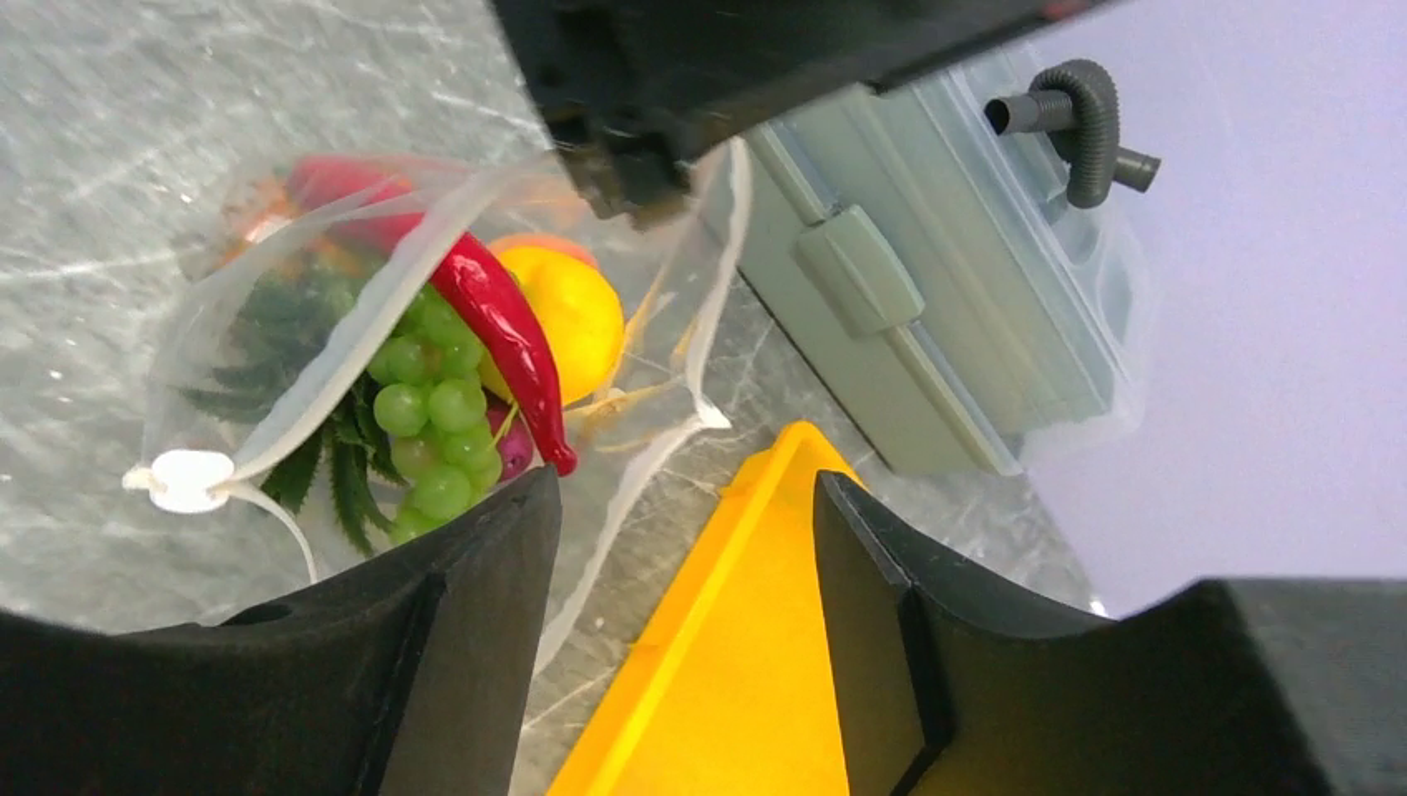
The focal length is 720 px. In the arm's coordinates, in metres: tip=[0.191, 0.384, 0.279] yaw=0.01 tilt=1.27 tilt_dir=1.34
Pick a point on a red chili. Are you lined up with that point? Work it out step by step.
Red chili: at (472, 277)
Where the gripper would land if lowered straight down: (363, 569)
Error right in the image ≈ -0.021 m (measured in the arm's xy plane; from this camera angle, the point appears right of the landing spot)
Error up in the image ≈ 0.077 m
Image right, in the arm's axes = (cos(yaw), sin(yaw)) = (cos(0.01), sin(0.01)) = (1.000, 0.010)
Image up, in the arm's axes = (-sin(yaw), cos(yaw)) = (-0.010, 1.000)
Move = error right × image right + error up × image up = -0.021 × (1.000, 0.010) + 0.077 × (-0.010, 1.000) = (-0.022, 0.077) m
Target = tip + move = (0.191, 0.384) + (-0.022, 0.077) = (0.169, 0.461) m
Distance to move = √((-0.022)² + 0.077²) = 0.080 m
Lined up (within 0.02 m)? 0.080 ≥ 0.02, so no
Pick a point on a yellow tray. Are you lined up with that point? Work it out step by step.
Yellow tray: at (715, 722)
Where the gripper would land if lowered straight down: (363, 569)
Error right in the image ≈ 0.226 m
Error up in the image ≈ -0.084 m
Image right, in the arm's axes = (cos(yaw), sin(yaw)) = (cos(0.01), sin(0.01)) = (1.000, 0.010)
Image up, in the arm's axes = (-sin(yaw), cos(yaw)) = (-0.010, 1.000)
Move = error right × image right + error up × image up = 0.226 × (1.000, 0.010) + (-0.084) × (-0.010, 1.000) = (0.227, -0.082) m
Target = tip + move = (0.191, 0.384) + (0.227, -0.082) = (0.418, 0.302) m
Distance to move = √(0.227² + (-0.082)²) = 0.241 m
Lined up (within 0.02 m)? 0.241 ≥ 0.02, so no
